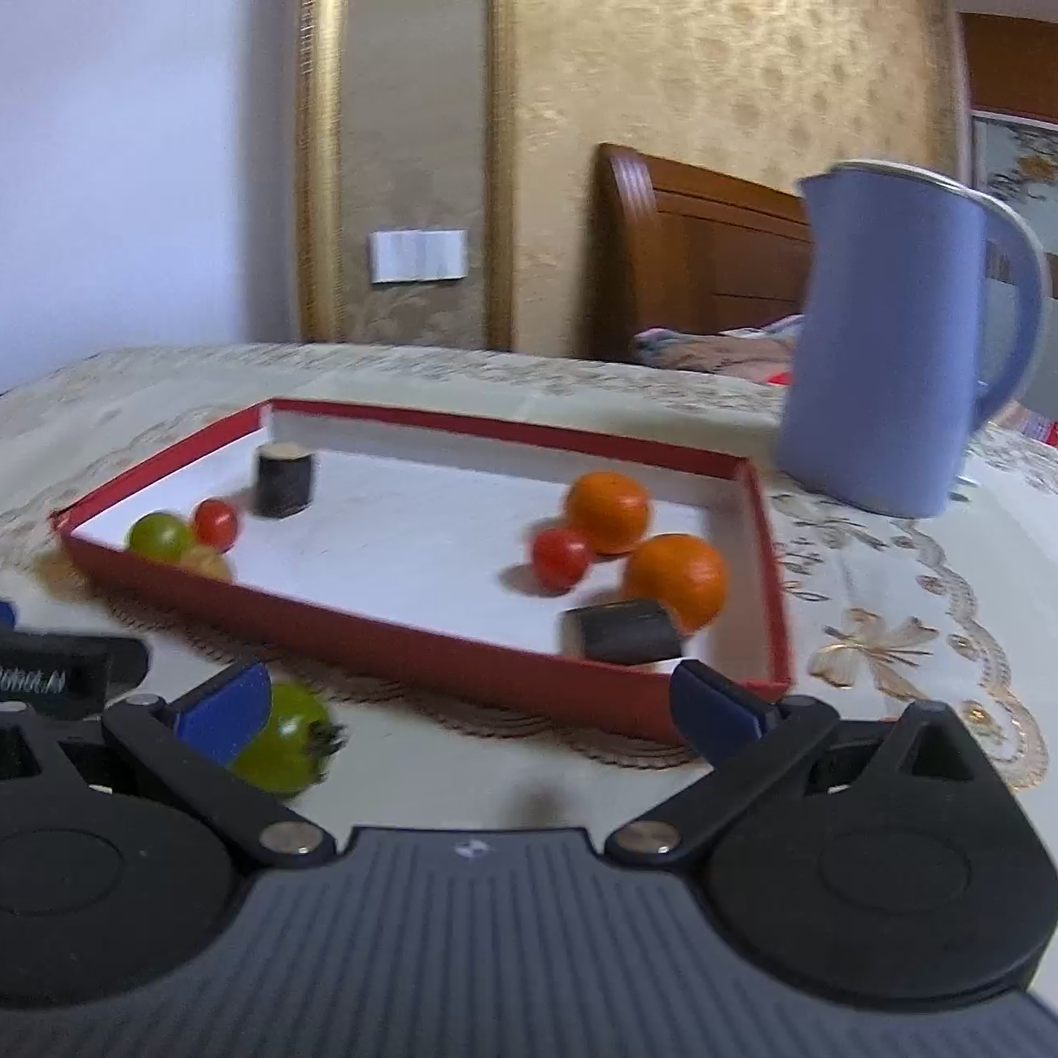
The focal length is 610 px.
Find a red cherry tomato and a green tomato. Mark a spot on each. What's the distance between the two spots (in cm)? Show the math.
Red cherry tomato: at (561, 556), depth ≈ 25.1 cm
Green tomato: at (159, 534), depth ≈ 24.7 cm
Gap across the image ≈ 17.7 cm
Depth gap = 25.1 − 24.7 = 0.4 cm
Distance = √(gap across the image² + depth gap²) = √(17.7² + 0.4²) = 17.7 cm
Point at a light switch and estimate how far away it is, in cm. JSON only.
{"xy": [398, 255], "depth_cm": 97.6}
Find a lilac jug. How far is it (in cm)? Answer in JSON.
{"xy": [886, 402], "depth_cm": 31.6}
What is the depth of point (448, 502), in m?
0.333
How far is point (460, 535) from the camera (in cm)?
30.1
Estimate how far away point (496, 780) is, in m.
0.173
